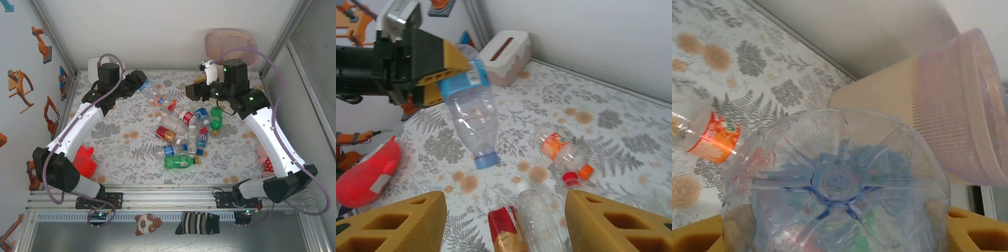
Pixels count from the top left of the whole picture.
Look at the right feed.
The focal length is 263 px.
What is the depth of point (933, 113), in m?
0.386
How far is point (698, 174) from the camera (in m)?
0.336
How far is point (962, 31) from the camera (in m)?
0.555
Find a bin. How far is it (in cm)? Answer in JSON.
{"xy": [959, 106], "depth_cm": 36.1}
